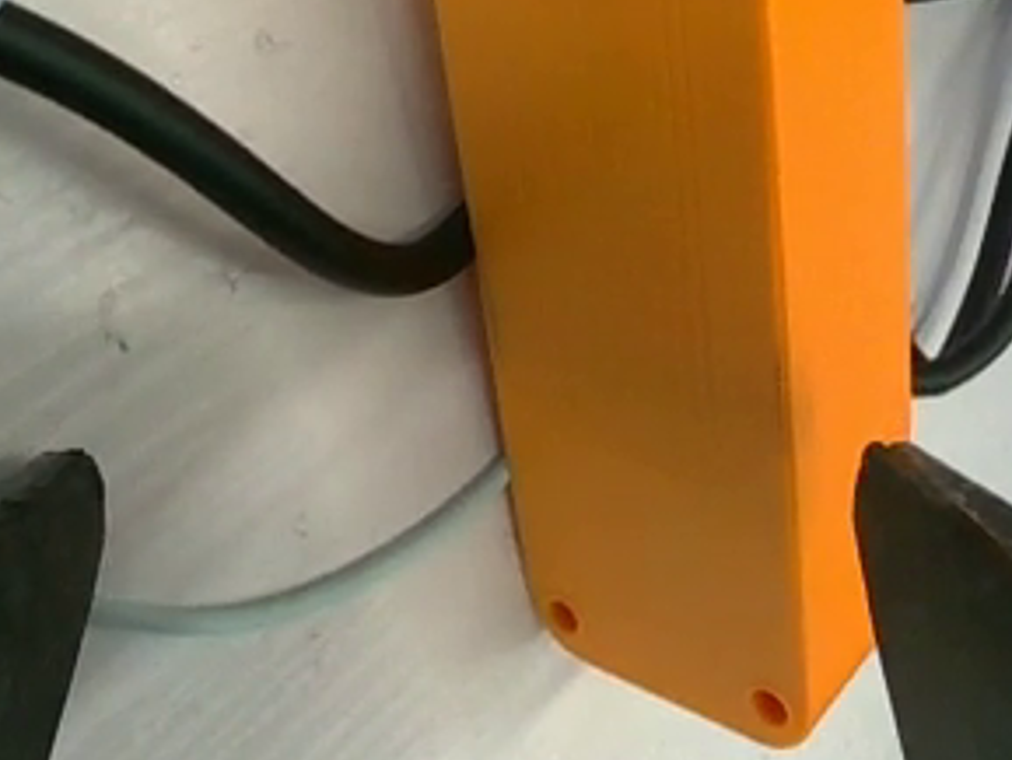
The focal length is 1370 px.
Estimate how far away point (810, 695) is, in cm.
18.0
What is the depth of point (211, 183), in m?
0.151
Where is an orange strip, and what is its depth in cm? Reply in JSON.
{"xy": [639, 22], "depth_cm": 15.2}
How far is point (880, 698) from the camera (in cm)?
29.7
